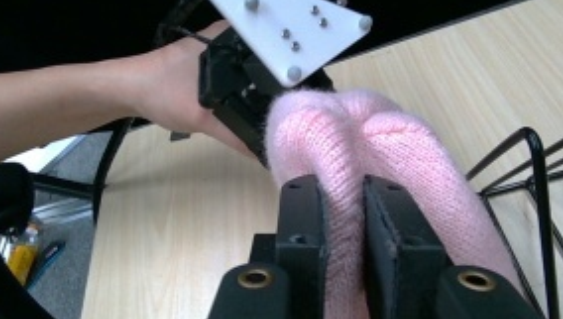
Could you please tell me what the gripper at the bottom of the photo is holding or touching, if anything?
It is holding a soft pink knitted item between its black jaws.
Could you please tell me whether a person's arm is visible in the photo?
Yes, a person's arm is visible on the left.
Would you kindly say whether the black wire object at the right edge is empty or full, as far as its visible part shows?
Empty in the visible part
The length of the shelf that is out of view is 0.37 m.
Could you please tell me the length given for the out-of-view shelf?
The shelf's given length is 0.37 m.
Is the spot at column 536, row 296 farther from the camera than the cloth at pixel column 373, row 151?
yes
